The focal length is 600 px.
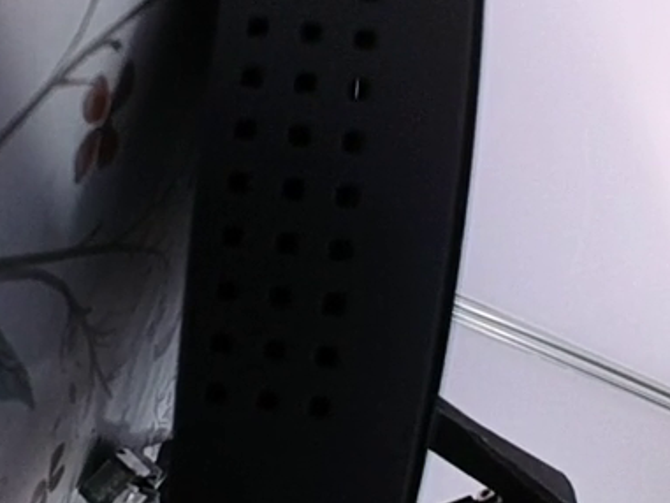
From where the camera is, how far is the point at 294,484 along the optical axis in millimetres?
63

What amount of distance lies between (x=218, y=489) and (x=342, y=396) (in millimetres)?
18

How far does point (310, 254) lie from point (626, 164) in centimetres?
58.7

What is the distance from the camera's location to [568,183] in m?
0.61

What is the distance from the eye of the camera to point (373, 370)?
0.06 metres

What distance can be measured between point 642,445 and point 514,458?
2.997 ft

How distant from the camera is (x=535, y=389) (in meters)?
0.90

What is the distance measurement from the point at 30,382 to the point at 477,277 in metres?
0.80

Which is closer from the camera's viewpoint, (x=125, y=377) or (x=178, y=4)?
(x=178, y=4)

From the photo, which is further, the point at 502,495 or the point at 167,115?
the point at 502,495

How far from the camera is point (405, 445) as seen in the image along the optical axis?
64 mm

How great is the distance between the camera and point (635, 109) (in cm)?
50.0

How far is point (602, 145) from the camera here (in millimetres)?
551

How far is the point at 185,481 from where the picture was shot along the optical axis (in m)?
0.06

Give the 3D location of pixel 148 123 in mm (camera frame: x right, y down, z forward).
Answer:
(-25, -17, 77)

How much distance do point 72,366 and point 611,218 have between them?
0.66 metres

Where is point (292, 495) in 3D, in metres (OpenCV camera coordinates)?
(-0.004, 0.027, 0.064)

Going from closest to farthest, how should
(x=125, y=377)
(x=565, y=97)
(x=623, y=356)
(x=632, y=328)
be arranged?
(x=125, y=377) < (x=565, y=97) < (x=632, y=328) < (x=623, y=356)

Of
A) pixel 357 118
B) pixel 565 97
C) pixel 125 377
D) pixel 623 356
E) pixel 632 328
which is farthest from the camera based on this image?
pixel 623 356

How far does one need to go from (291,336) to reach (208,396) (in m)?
0.01

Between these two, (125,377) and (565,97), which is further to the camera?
(565,97)

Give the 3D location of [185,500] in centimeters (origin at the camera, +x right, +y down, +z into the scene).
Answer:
(-1.7, 2.8, 6.3)

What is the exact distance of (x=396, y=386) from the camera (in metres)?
0.06
